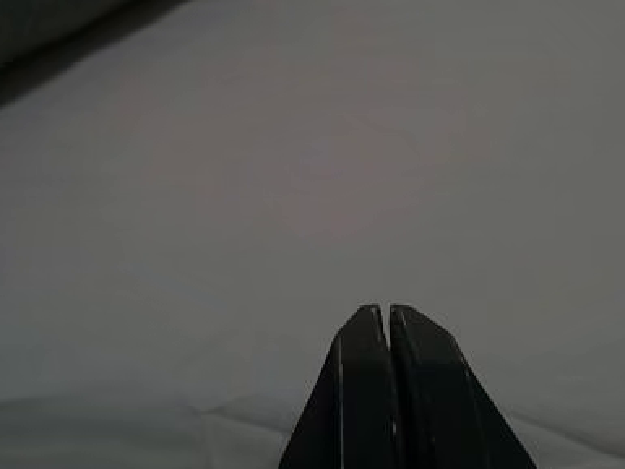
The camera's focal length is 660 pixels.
the point at x=484, y=133 camera range (m): 0.238
the point at x=536, y=67 observed depth (m): 0.268
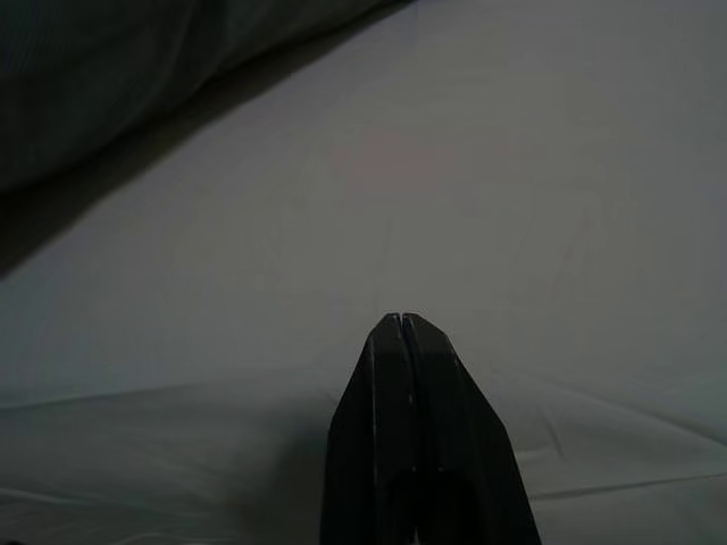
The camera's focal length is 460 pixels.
the point at x=94, y=25 camera range (m): 0.156
the point at x=441, y=378 observed depth (m): 0.079
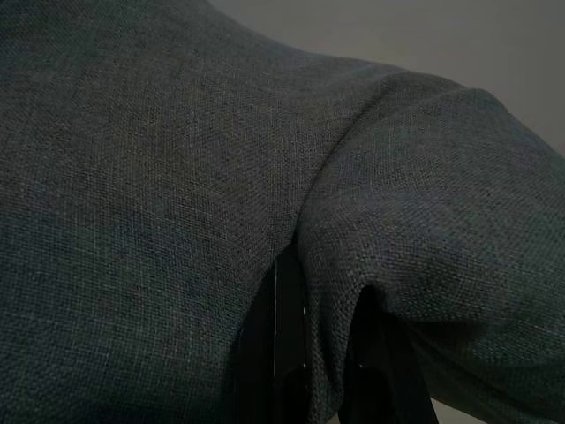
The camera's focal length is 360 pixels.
the point at x=538, y=145 camera range (m): 0.097
the point at x=20, y=108 observed depth (m): 0.084
